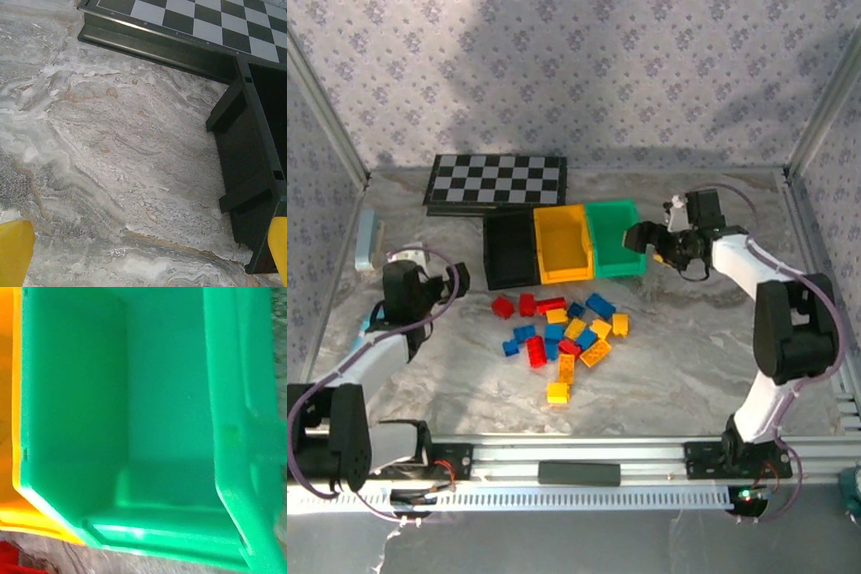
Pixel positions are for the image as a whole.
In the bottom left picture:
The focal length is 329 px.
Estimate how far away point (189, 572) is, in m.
0.20
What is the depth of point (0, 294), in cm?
21.7
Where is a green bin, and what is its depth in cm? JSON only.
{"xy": [151, 417], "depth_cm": 21.4}
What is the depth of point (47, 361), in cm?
17.5
